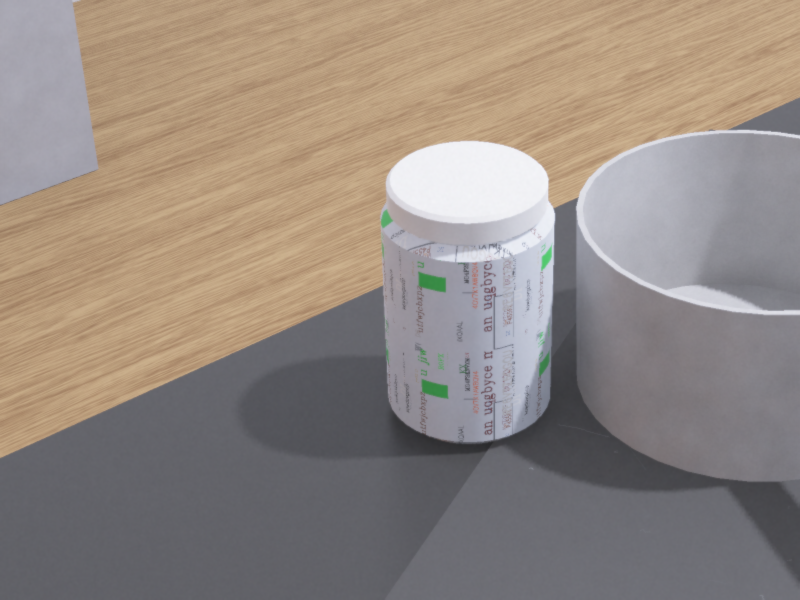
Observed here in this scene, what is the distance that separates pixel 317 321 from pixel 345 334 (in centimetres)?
2.0

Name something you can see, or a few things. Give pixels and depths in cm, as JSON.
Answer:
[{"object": "jar", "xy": [468, 290], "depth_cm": 71.4}]

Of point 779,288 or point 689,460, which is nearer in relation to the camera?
point 689,460

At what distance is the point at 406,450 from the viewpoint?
0.769 metres

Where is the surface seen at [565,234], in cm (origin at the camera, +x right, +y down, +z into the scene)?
(9.6, -3.8, 93.0)

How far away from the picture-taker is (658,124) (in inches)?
107.12

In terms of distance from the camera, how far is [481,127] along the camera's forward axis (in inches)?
107.58

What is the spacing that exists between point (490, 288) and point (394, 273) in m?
0.047

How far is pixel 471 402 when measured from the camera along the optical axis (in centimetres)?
74.8

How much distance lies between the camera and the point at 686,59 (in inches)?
115.32

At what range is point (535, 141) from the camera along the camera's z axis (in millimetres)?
2684

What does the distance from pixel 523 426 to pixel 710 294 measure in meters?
0.158

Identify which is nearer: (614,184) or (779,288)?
(614,184)

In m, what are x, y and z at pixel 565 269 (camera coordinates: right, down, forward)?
(0.093, -0.017, 0.898)

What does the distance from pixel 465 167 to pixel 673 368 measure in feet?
0.432

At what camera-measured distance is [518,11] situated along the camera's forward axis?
3.134 meters

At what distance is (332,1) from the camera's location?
3205 mm

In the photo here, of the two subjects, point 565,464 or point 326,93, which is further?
point 326,93
